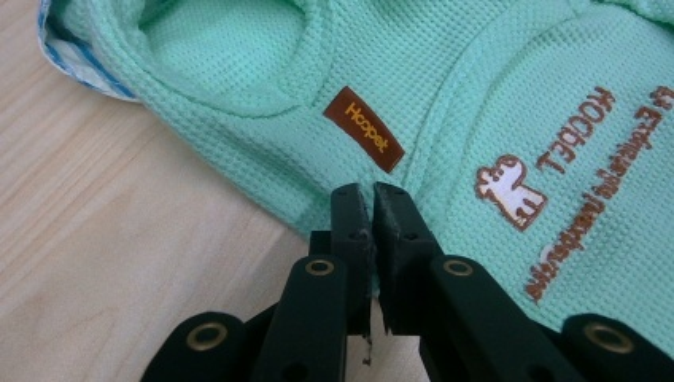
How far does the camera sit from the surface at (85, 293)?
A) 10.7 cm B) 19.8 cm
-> A) 10.7 cm
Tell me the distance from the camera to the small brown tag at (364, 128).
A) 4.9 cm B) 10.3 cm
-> B) 10.3 cm
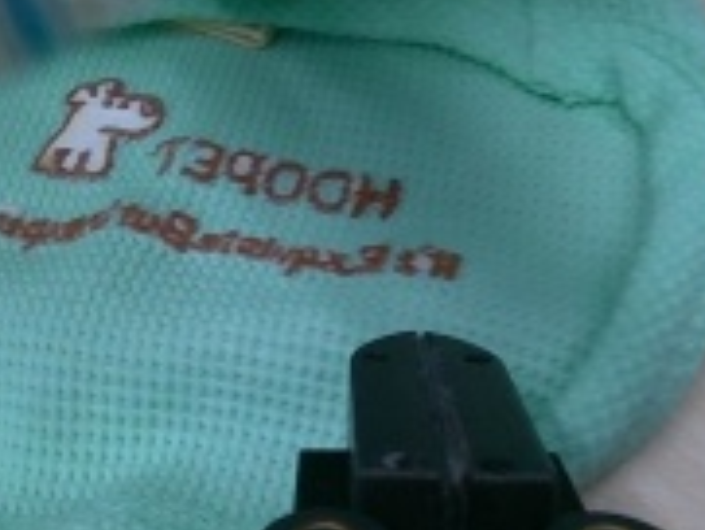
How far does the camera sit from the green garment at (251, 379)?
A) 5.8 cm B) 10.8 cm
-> B) 10.8 cm
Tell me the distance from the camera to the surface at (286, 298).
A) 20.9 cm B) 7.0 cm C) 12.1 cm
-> C) 12.1 cm
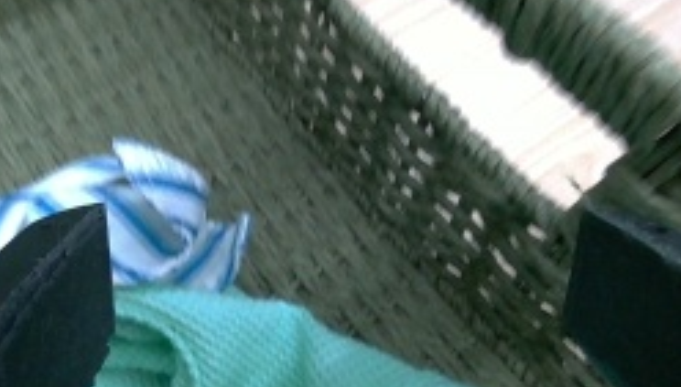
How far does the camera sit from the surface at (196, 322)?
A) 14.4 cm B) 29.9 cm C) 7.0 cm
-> A) 14.4 cm
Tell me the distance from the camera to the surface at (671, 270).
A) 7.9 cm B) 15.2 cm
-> A) 7.9 cm
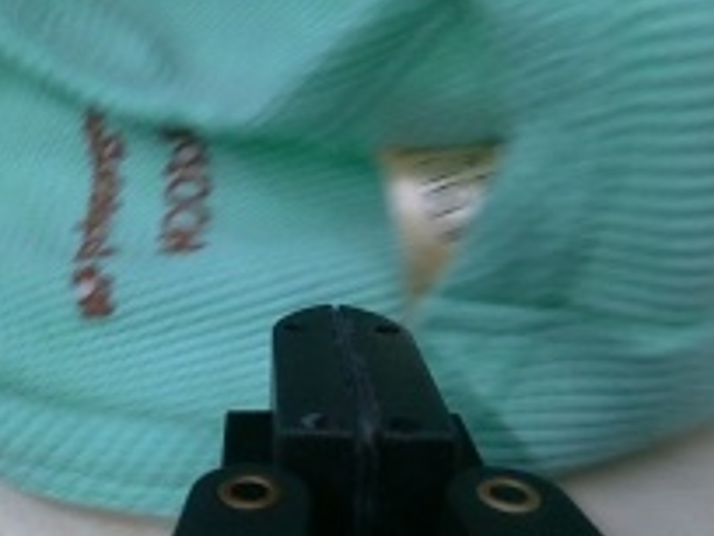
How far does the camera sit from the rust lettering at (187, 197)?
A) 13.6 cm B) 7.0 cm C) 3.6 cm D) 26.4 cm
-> A) 13.6 cm
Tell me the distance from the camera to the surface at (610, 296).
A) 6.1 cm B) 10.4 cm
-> B) 10.4 cm
